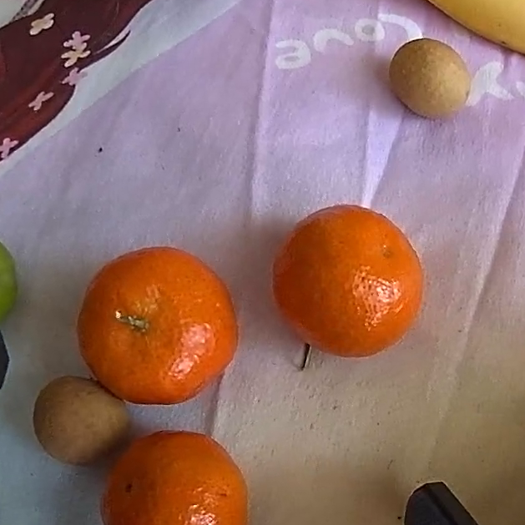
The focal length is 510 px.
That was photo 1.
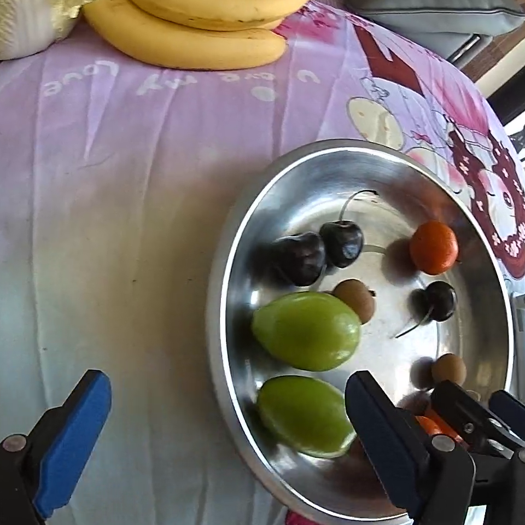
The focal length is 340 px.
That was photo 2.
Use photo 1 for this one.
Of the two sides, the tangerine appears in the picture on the left.
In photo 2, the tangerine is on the right.
